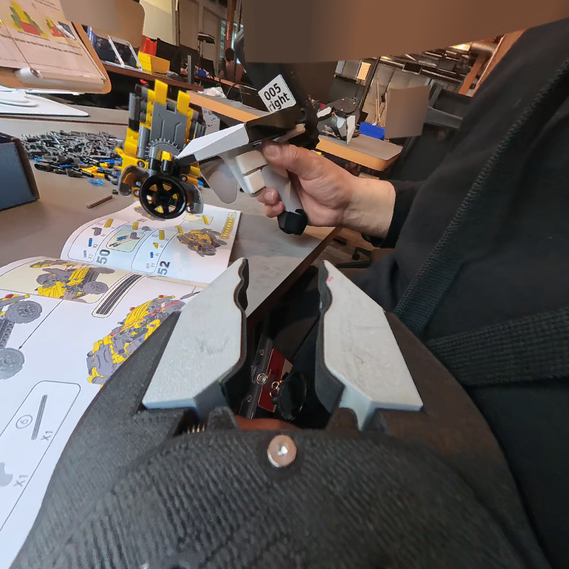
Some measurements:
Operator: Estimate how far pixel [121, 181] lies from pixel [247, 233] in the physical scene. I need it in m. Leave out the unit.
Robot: 0.148
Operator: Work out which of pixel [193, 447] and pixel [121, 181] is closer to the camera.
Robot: pixel [193, 447]
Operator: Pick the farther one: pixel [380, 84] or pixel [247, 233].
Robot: pixel [380, 84]
